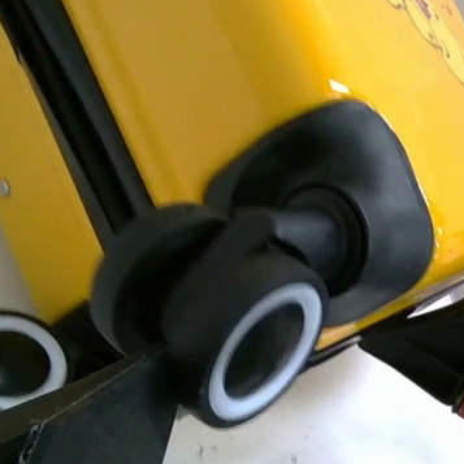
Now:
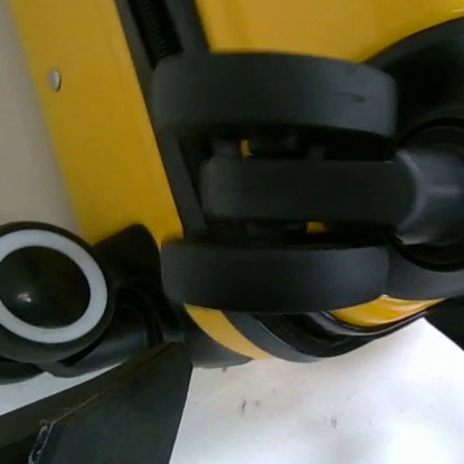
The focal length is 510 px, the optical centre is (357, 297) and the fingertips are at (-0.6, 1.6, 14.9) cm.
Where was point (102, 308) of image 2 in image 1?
[62, 375]
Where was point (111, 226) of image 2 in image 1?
[65, 307]
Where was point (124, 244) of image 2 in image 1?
[79, 322]
